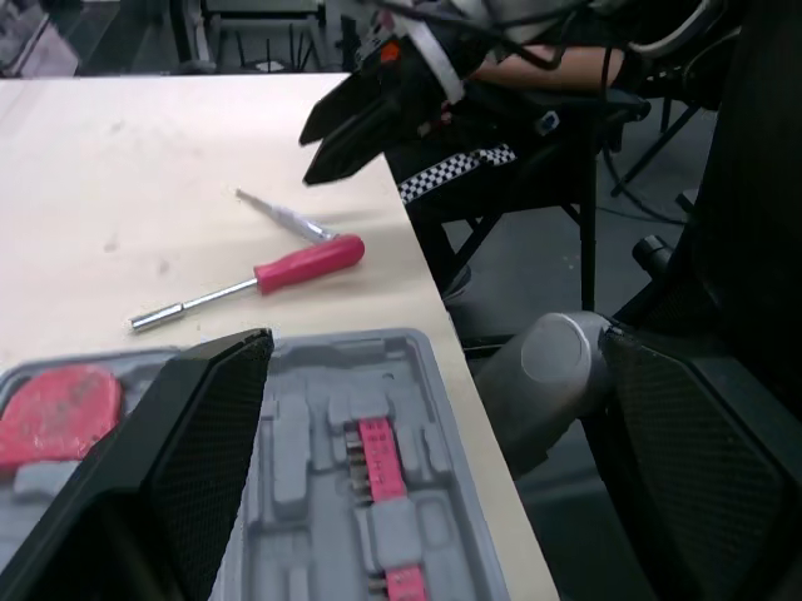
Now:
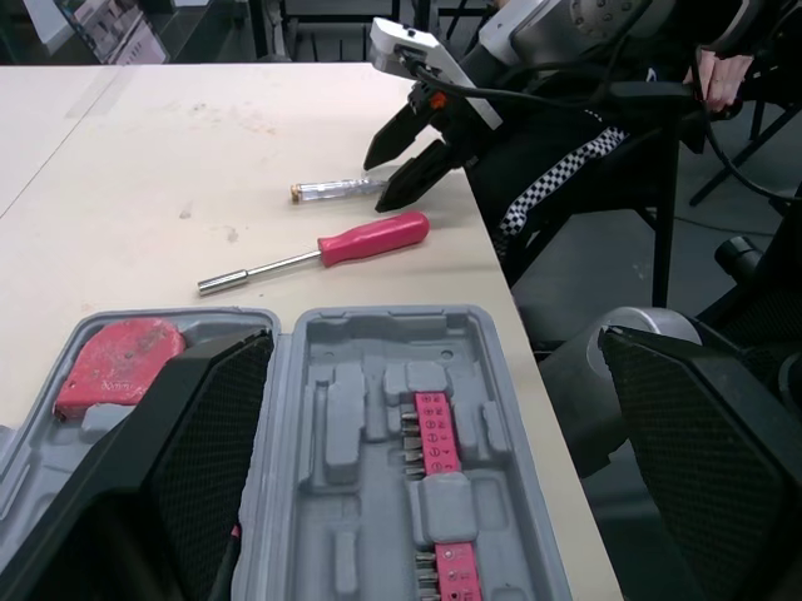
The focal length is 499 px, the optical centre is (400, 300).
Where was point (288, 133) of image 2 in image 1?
[216, 153]
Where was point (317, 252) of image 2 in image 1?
[253, 280]
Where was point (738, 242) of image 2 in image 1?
[652, 240]
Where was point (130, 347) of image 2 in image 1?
[62, 398]
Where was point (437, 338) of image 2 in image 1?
[378, 362]
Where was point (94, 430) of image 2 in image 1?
[28, 490]
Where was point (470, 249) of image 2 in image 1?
[404, 269]
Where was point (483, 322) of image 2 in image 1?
[420, 345]
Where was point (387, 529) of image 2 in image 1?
[339, 559]
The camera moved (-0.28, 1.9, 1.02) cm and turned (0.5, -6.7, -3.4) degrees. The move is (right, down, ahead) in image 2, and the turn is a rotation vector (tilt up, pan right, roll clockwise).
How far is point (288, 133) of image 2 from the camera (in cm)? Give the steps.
Same point in image 1: (216, 153)
Lens distortion: small
With the camera's turn undone = (216, 153) rotated by (-0.5, 6.7, 3.4) degrees = (289, 154)
Disparity in y = 154 − 133 = 21 px
Pixels from centre = 154 − 300 = -146 px
Depth = (focal length × move down − pixels from centre × move ahead) ÷ disparity = (499 × 1.9 − (-146) × 1.02) ÷ 21 = (948.1 − (-148.92)) ÷ 21 = 1097.02 ÷ 21 = 52.2 cm
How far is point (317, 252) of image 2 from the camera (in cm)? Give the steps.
Same point in image 1: (253, 280)
Lens distortion: small
With the camera's turn undone = (253, 280) rotated by (-0.5, 6.7, 3.4) degrees = (316, 278)
Disparity in y = 278 − 252 = 26 px
Pixels from centre = 278 − 300 = -22 px
Depth = (focal length × move down − pixels from centre × move ahead) ÷ disparity = (499 × 1.9 − (-22) × 1.02) ÷ 26 = (948.1 − (-22.44)) ÷ 26 = 970.54 ÷ 26 = 37.3 cm
